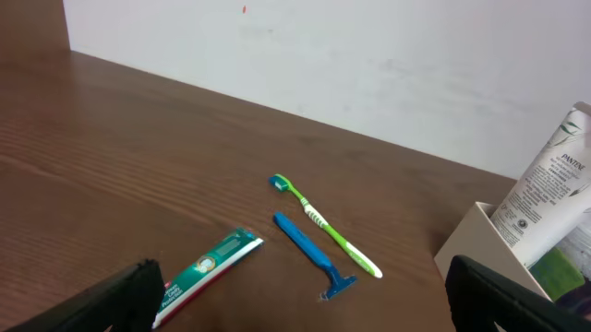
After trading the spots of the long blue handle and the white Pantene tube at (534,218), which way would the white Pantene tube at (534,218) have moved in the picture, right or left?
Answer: Left
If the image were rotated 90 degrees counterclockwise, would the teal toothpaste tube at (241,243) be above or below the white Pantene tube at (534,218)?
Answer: Below
